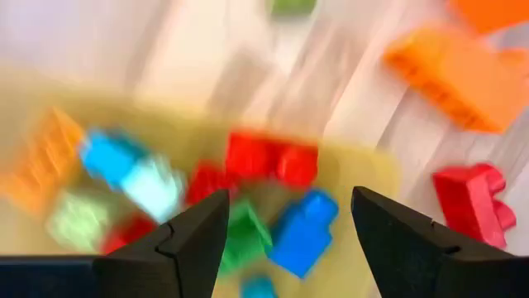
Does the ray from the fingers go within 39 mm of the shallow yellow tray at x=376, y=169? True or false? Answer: False
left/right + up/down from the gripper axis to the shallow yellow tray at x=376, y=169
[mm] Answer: 77 mm to the right, 31 mm down.
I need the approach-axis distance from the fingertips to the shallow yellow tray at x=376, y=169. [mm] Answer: About 100 mm.
